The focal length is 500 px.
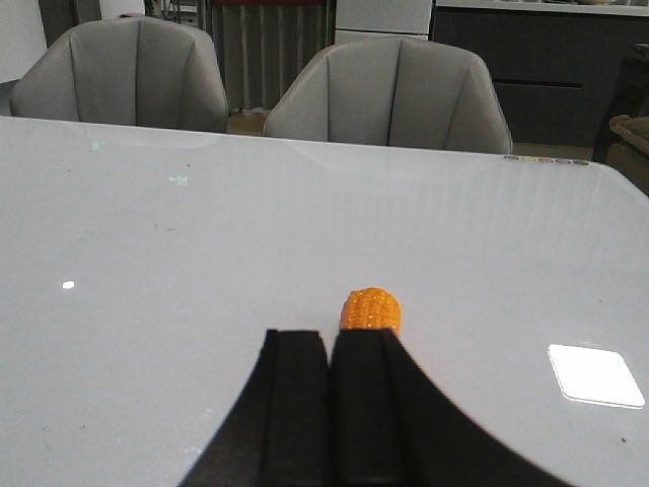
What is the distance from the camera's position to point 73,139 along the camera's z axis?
84.9 centimetres

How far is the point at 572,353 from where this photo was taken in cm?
40.2

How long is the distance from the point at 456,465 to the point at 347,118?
100.8 cm

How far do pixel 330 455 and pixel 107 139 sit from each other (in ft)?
2.901

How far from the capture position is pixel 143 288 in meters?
0.462

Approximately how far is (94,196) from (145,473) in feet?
1.446

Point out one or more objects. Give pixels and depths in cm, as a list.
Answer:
- corn (371,309): 37.3 cm

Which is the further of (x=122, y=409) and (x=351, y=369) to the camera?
(x=122, y=409)

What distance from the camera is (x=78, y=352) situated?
0.382m

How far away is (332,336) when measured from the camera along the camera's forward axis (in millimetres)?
410

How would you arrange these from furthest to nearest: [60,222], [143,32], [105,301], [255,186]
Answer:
[143,32]
[255,186]
[60,222]
[105,301]

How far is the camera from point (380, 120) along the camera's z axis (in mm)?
1049

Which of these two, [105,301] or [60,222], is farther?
[60,222]

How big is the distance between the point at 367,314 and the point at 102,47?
1.085 metres

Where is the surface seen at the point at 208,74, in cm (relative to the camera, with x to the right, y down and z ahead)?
(-25.2, -35.1, 112.1)

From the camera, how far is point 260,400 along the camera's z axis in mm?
91

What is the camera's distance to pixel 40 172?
0.711 meters

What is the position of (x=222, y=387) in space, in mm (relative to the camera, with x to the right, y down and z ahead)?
(-70, 110, 355)
